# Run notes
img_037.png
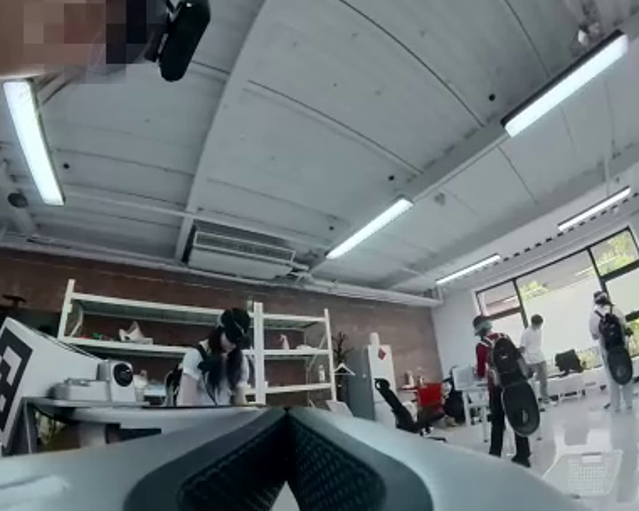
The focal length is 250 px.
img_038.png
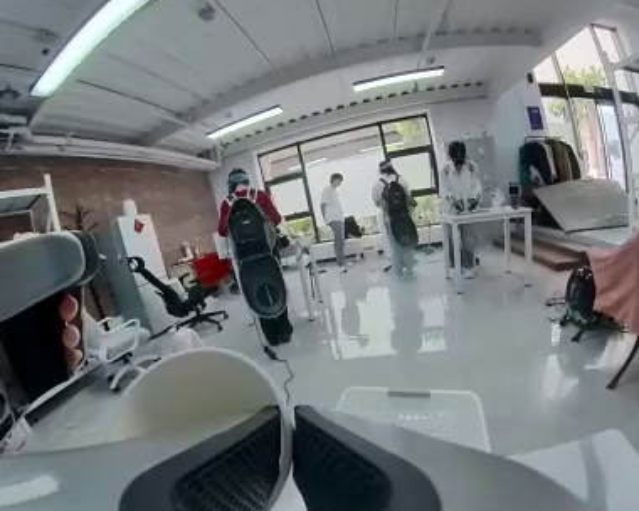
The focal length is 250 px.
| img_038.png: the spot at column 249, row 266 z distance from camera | 1.8 m |
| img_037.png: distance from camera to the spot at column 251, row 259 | 3.1 m |
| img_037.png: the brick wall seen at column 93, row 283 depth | 2.4 m |
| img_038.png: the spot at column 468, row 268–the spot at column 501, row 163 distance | 2.9 m |
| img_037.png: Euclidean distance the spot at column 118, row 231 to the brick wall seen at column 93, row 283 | 0.7 m |
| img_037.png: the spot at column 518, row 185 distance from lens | 2.8 m |
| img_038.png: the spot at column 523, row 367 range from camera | 1.2 m |
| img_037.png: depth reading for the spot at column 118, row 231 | 2.7 m |
